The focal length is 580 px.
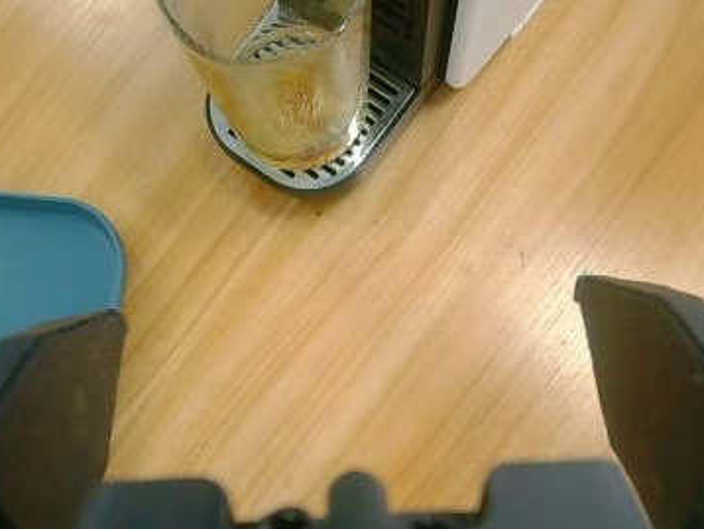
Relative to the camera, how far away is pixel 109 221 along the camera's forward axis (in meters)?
0.293

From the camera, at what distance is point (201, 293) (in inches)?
11.44

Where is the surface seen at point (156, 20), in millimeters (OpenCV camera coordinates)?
(-104, -128, 333)

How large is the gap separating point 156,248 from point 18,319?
0.249 ft

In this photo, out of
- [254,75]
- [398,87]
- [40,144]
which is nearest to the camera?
[254,75]

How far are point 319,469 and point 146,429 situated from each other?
0.282 feet

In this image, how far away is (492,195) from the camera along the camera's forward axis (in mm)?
297

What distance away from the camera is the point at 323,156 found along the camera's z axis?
268 millimetres

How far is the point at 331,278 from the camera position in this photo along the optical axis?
0.290 metres

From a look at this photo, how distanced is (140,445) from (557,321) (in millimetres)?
209

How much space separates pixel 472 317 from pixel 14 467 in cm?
22.8

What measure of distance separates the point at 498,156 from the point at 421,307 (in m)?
0.086

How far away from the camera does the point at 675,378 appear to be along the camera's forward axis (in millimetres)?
88

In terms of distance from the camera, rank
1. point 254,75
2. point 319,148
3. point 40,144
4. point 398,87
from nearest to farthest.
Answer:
point 254,75, point 319,148, point 398,87, point 40,144

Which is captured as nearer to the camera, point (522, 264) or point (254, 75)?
point (254, 75)

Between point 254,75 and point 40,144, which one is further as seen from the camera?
point 40,144

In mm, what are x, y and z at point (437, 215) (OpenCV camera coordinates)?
(42, -24, 296)

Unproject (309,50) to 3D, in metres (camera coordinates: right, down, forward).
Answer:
(-0.013, -0.067, 0.198)

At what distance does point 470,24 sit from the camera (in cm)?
25.5

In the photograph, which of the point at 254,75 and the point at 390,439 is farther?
the point at 390,439

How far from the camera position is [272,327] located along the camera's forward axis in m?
0.284

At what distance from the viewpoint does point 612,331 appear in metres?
0.108

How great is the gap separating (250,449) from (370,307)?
8.9 centimetres
